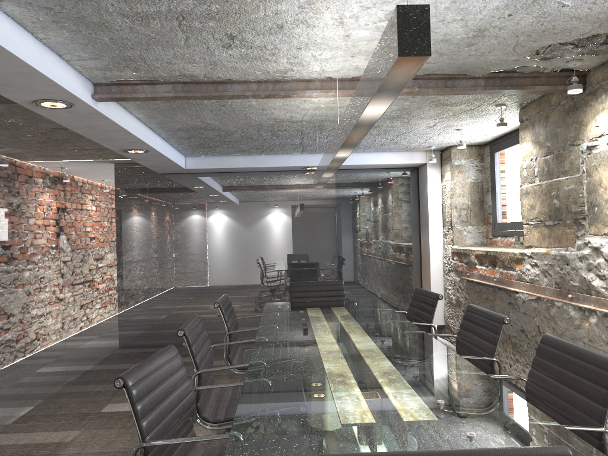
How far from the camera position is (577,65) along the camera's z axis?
2887 mm

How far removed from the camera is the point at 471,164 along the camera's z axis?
559 centimetres

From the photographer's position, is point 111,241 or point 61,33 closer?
point 61,33

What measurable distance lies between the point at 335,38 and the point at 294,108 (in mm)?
1352

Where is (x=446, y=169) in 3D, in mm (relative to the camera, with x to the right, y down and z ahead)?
(1548, -637, 5734)

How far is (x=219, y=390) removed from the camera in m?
2.81

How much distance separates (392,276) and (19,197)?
4017mm

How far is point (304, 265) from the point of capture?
6.25 meters

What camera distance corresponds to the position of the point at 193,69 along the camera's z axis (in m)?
2.81

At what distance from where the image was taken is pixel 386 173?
627 centimetres

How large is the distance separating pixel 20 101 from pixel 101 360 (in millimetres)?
3432

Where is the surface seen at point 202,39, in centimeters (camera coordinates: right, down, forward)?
(-46, -85, 239)

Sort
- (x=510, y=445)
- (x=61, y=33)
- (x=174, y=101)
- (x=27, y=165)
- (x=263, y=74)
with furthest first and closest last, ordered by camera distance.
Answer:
(x=27, y=165), (x=174, y=101), (x=263, y=74), (x=61, y=33), (x=510, y=445)

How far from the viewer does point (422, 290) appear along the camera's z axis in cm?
374

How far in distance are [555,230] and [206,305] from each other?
402 centimetres

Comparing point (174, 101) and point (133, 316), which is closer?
point (174, 101)

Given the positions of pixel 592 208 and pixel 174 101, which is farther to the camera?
pixel 174 101

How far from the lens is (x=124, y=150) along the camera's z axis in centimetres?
447

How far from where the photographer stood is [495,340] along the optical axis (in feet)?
8.13

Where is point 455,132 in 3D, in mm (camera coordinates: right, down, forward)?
(1386, -880, 4831)

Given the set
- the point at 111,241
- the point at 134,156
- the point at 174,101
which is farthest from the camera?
the point at 111,241

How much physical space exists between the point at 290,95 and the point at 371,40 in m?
0.73

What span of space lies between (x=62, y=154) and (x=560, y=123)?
404 centimetres
